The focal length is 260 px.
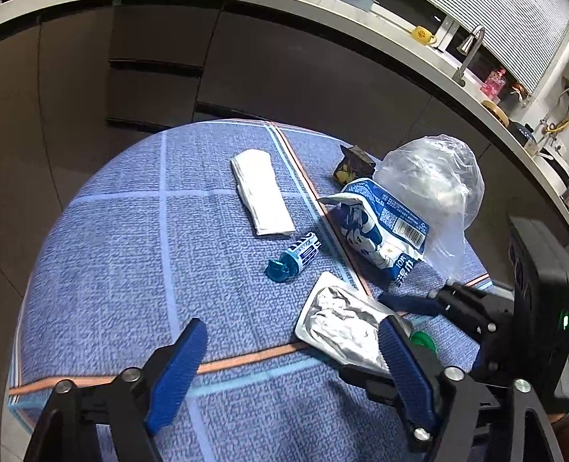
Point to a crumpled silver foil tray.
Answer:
[343, 327]

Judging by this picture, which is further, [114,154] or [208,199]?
[114,154]

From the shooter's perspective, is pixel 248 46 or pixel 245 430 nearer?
pixel 245 430

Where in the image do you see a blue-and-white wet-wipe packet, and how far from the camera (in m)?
(381, 233), 0.231 m

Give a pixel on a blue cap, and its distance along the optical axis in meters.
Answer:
[278, 271], 0.201 meters

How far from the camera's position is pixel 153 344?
13.8 cm

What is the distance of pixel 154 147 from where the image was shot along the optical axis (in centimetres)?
26.4

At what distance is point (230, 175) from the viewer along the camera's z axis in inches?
10.75

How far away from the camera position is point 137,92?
693mm

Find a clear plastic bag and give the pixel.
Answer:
(435, 181)

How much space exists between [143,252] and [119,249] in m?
0.020

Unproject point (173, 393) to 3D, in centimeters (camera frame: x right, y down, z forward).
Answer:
(-4.0, 5.5, 7.3)

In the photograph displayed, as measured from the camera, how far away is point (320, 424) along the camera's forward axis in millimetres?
136

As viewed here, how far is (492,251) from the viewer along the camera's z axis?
3.834ft

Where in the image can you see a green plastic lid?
(424, 339)

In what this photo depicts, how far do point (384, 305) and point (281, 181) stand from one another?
17.2 cm

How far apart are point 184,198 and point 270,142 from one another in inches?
6.53

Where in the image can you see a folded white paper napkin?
(262,199)

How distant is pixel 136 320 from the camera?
145mm

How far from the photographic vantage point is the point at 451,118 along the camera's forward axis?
0.703 meters

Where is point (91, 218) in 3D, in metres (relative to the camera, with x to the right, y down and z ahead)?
(-0.164, -0.015, 0.179)

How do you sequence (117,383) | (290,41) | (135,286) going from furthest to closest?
(290,41), (135,286), (117,383)

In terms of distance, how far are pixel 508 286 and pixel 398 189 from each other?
6.687ft
